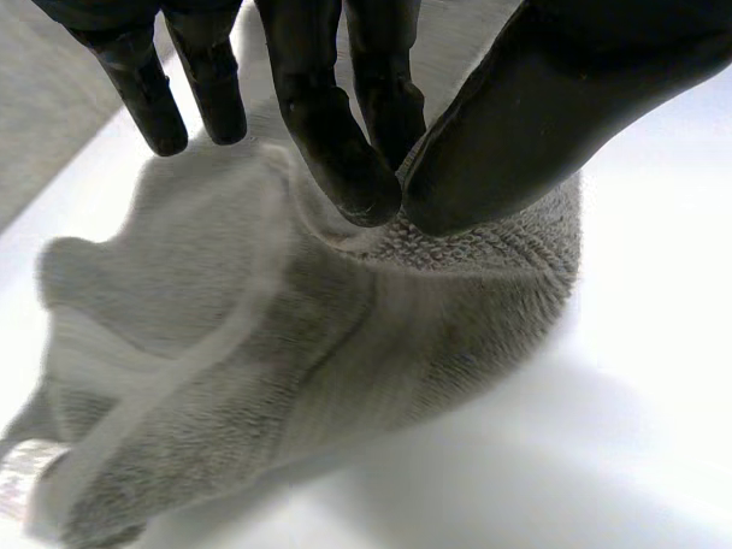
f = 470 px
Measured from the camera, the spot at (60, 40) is 58.3 cm away.
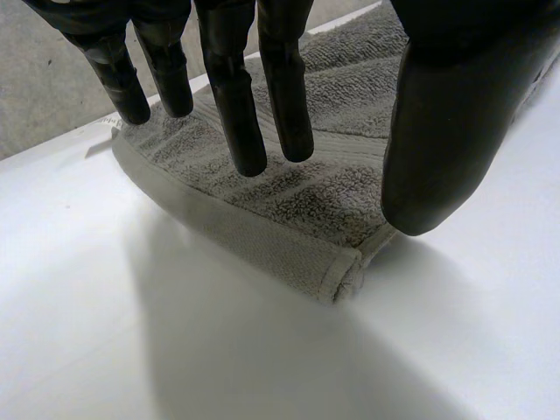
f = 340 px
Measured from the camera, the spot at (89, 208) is 23.7 cm away.
